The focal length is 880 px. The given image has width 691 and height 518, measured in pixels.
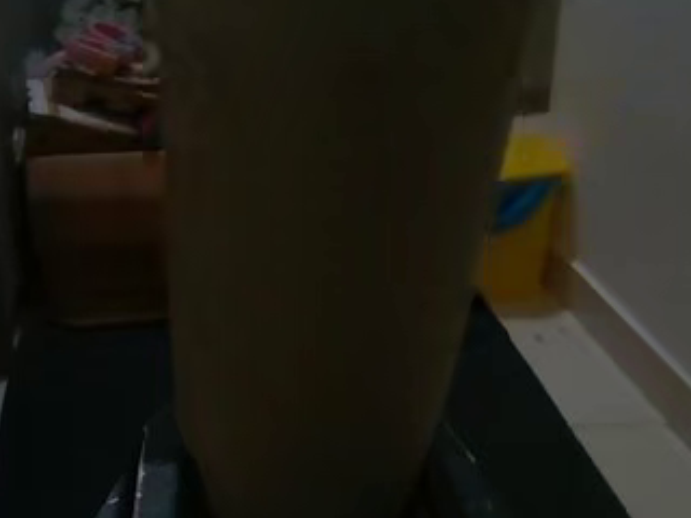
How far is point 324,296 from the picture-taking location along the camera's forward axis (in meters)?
0.061

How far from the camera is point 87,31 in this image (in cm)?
160.5

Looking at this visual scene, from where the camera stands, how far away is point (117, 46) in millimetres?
1584

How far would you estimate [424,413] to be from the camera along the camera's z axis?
0.072m

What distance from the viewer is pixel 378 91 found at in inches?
2.40

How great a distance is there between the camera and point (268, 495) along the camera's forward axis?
7.2 centimetres

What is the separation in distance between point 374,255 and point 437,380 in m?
0.014

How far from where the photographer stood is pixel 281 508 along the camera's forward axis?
0.239ft

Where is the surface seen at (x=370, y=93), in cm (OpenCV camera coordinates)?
(0.2, -1.1, 6.1)

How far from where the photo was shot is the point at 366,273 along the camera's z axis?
0.061 meters

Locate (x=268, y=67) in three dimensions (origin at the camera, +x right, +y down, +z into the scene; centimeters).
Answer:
(-0.5, -1.3, 6.0)

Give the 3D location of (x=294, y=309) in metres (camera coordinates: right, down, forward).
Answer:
(-0.004, 0.004, 0.061)

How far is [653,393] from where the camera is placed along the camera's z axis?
141.9 cm
